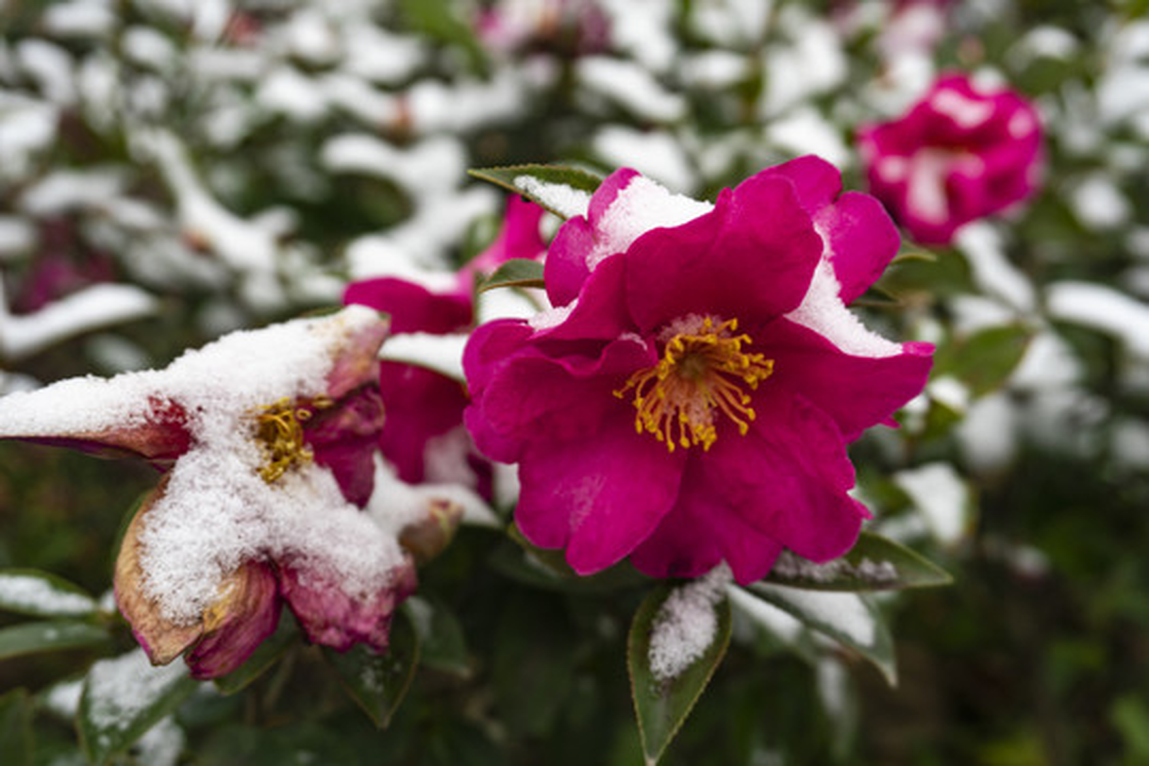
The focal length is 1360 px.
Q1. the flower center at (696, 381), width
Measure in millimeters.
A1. 25 millimeters

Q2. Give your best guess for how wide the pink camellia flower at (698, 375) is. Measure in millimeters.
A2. 77 millimeters

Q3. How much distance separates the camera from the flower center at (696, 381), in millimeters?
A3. 233 millimeters

